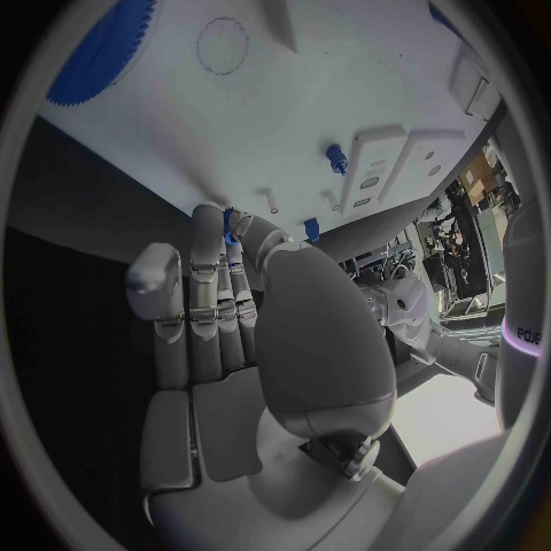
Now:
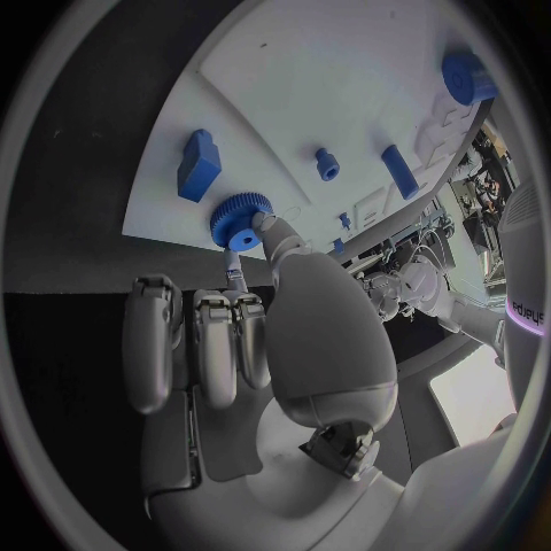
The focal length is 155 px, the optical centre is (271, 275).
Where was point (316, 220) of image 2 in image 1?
[284, 123]
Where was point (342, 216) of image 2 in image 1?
[334, 148]
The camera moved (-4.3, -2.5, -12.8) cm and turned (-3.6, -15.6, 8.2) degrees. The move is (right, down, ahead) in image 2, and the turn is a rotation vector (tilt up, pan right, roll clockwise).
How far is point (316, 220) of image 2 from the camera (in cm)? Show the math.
Same point in image 1: (284, 123)
Lens distortion: too large to triangulate
Depth ≈ 20.0 cm
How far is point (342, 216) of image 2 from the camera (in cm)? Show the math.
Same point in image 1: (334, 148)
Lens distortion: too large to triangulate
Depth ≈ 20.9 cm
